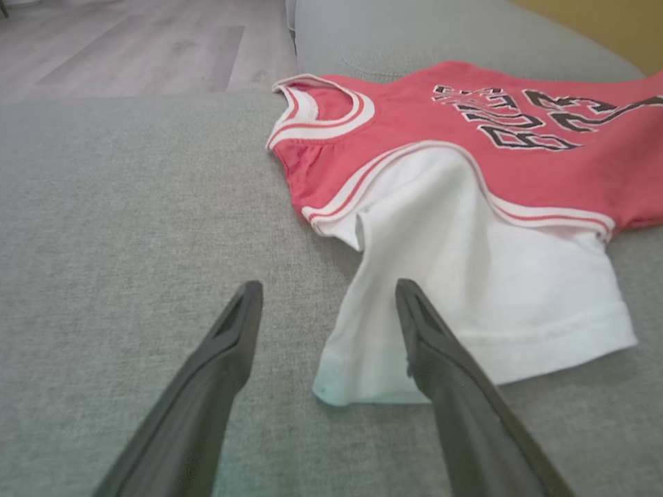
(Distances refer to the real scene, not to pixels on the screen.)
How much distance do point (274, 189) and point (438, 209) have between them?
0.289 feet

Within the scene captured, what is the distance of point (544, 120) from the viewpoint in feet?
0.812

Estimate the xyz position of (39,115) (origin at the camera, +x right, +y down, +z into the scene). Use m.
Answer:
(-0.227, -0.104, 0.254)

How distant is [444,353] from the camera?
7.7cm

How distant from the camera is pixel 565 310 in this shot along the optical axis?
4.74 inches

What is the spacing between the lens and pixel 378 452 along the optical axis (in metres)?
0.094

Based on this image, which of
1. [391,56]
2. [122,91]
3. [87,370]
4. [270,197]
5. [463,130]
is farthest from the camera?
[122,91]

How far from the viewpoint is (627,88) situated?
0.321 m

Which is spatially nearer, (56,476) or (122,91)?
(56,476)

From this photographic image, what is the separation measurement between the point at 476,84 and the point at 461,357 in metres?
0.341

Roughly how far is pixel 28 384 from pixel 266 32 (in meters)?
2.131

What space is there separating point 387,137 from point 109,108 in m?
0.220

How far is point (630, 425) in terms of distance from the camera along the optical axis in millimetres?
101

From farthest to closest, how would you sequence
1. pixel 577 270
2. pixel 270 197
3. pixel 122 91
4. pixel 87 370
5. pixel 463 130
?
pixel 122 91 → pixel 463 130 → pixel 270 197 → pixel 577 270 → pixel 87 370

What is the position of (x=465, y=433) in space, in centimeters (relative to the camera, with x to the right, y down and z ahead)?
(2.6, 3.5, 6.3)

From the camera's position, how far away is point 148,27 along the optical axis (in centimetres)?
182.1

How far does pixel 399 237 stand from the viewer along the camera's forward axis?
4.54 inches

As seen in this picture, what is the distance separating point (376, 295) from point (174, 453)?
0.235ft

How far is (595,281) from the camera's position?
4.90 inches

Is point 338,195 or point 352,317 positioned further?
point 338,195

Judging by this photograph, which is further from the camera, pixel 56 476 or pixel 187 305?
pixel 187 305

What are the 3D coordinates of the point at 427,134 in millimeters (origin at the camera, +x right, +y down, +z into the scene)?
(60, -71, 214)

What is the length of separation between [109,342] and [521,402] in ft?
0.456
